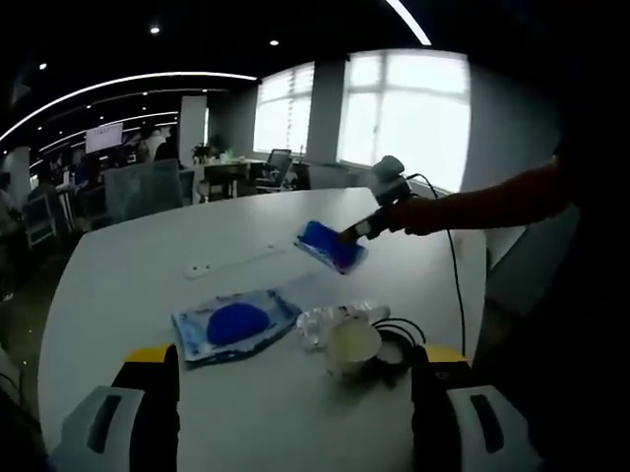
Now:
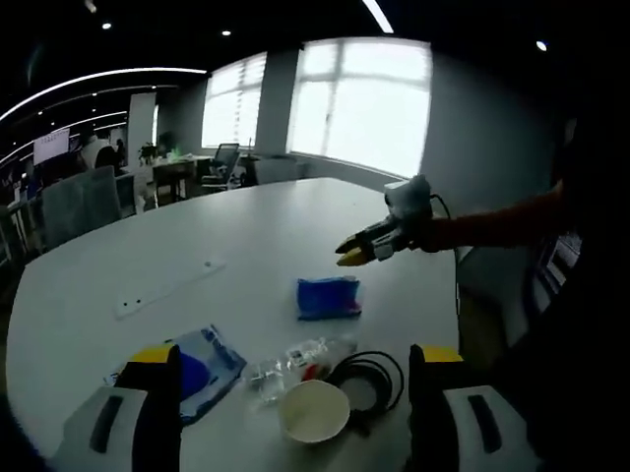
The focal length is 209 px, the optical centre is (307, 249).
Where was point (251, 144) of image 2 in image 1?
[302, 151]
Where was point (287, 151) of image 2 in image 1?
[338, 160]
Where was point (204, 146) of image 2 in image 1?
[256, 150]
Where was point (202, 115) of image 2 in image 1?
[253, 120]
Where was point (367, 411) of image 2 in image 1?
[393, 365]
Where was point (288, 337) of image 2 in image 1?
[336, 302]
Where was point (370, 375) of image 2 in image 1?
[397, 339]
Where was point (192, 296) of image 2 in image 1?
[257, 268]
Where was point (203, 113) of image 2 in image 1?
[254, 119]
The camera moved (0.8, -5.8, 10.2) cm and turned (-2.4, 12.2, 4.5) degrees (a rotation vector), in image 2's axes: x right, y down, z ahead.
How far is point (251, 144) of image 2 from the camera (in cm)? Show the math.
Same point in image 1: (302, 151)
Lens distortion: too large to triangulate
Depth ≈ 288.4 cm
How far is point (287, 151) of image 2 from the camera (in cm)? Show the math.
Same point in image 1: (338, 160)
Lens distortion: too large to triangulate
Depth ≈ 254.1 cm
